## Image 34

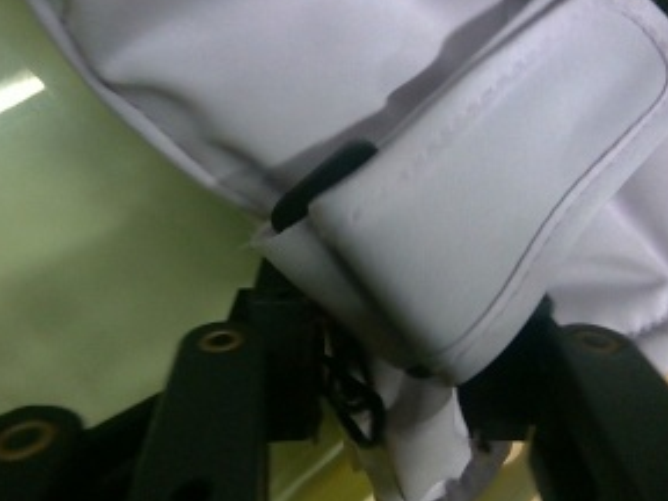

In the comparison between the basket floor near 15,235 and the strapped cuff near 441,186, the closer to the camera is the strapped cuff.
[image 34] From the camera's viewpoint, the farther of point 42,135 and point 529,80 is point 42,135.
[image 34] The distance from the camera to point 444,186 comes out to 75 millimeters.
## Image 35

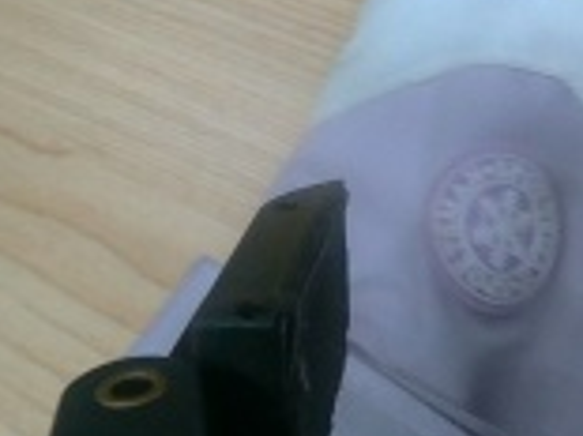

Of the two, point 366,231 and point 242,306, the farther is point 366,231.
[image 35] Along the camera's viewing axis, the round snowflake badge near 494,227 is 134 millimeters out.
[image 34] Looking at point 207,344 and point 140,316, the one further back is point 140,316.
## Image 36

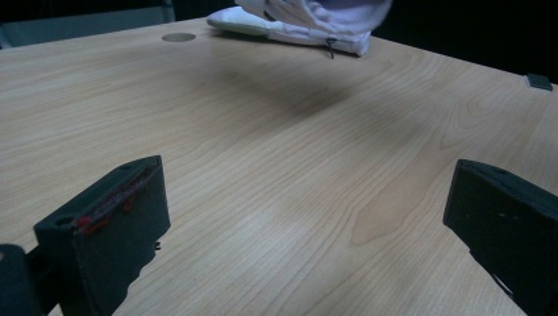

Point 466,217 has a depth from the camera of 79 millimeters.
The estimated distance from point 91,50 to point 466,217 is 448 millimeters.
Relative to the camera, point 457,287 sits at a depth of 135 millimeters.
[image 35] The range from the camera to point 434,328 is 129 millimeters.
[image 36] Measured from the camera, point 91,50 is 373 millimeters away.
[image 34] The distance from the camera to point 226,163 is 88 millimeters.
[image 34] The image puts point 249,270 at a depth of 124 millimeters.
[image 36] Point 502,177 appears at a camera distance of 73 millimeters.
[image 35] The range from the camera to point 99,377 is 74 millimeters.
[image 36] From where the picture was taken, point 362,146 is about 225 millimeters away.
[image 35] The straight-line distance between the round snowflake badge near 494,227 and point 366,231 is 23 millimeters.
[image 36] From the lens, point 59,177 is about 184 millimeters away.
